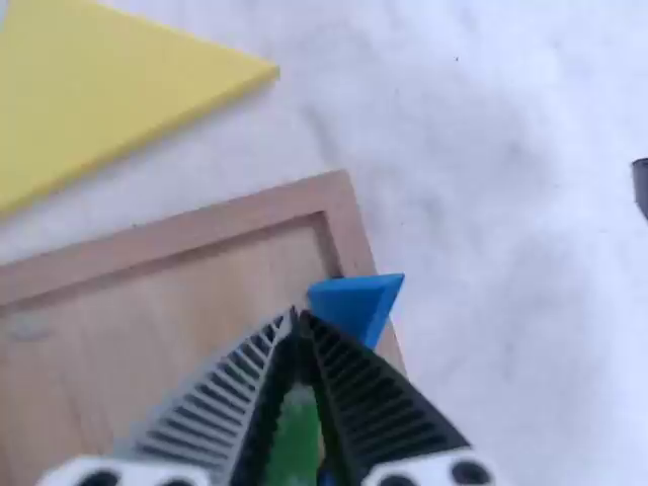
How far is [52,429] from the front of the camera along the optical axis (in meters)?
0.12

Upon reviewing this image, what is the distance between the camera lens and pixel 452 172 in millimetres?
145

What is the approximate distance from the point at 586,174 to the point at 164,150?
0.442 feet

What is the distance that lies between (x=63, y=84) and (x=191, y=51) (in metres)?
0.03

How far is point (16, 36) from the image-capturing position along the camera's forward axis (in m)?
0.12

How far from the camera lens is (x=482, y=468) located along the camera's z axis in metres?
0.07

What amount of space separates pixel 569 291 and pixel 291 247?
0.09 meters

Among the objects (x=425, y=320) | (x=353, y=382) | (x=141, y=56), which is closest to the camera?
(x=353, y=382)

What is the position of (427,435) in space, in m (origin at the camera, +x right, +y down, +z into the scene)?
(0.018, 0.033, 0.079)

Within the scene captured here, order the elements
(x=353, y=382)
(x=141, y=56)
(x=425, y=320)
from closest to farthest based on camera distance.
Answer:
(x=353, y=382) → (x=141, y=56) → (x=425, y=320)

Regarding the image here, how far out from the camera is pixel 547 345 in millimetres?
151

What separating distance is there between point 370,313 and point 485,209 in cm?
5.8

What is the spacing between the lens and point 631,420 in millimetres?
157

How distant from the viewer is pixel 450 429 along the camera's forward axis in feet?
0.26

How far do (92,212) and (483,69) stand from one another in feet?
0.41

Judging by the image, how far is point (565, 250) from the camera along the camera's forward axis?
0.15 m

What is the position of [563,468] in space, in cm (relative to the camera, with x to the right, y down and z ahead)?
(8.0, 7.5, 15.3)

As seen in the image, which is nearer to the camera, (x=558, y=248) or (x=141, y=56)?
(x=141, y=56)

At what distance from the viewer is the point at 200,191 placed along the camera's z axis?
0.13m

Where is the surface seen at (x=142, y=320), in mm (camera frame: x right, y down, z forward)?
(-51, 22, 128)

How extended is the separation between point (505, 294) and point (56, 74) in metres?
0.14

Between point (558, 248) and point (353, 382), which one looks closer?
point (353, 382)

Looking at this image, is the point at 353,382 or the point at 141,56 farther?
the point at 141,56
